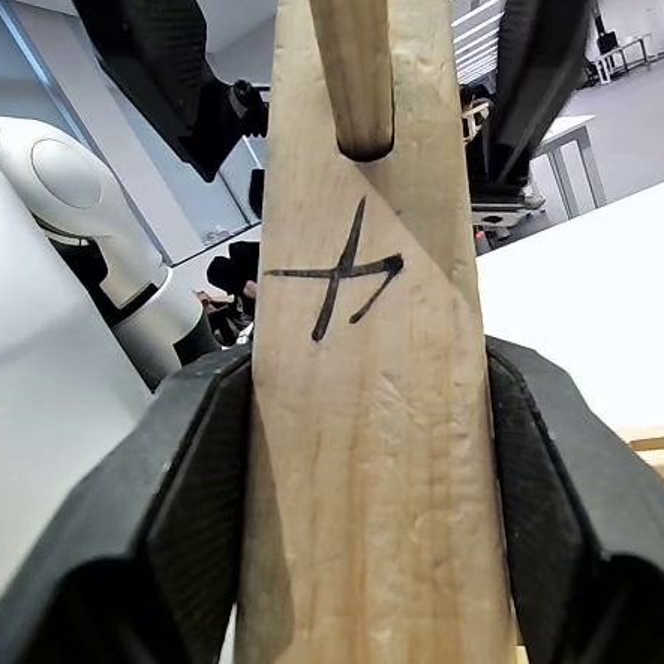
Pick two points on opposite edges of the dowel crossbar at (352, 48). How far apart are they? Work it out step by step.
Real size ≈ 1.1 cm
Edges: (319, 55), (388, 42)
Size in the image = √((388 − 319)² + (55 − 42)²) = 70 px
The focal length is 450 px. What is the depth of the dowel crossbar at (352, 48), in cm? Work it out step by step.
Distance = focal length × real size / size in the image = 450 × 1.1 / 70 = 7.1 cm
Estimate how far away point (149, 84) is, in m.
0.093
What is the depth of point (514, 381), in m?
0.074
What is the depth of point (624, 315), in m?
0.409
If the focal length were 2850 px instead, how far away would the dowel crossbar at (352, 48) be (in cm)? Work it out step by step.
Distance = focal length × real size / size in the image = 2850 × 1.1 / 70 = 44.8 cm
